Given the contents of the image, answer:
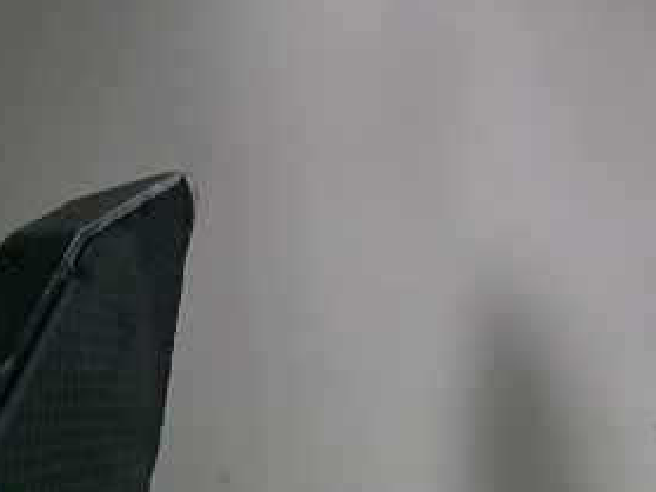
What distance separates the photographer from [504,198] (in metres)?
0.20

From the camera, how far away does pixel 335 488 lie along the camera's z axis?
162 mm

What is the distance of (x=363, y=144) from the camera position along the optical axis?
0.20 metres

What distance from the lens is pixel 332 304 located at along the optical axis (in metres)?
0.18

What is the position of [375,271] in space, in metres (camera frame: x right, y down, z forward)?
(0.010, 0.005, 0.186)

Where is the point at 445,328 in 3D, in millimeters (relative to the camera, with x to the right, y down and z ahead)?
(23, 15, 179)

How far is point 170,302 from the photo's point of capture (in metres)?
0.10

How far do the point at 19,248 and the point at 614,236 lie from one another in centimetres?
14.1

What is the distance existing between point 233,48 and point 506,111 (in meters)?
0.07

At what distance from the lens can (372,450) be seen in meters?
0.17

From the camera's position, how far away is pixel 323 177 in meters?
0.20

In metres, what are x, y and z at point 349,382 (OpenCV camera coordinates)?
(0.004, 0.024, 0.172)

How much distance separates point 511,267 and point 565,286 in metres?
0.01

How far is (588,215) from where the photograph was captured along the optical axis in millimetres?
192

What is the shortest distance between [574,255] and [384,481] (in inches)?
2.38

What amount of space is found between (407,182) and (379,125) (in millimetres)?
17

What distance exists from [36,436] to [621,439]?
4.88 inches

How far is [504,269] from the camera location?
0.19 m
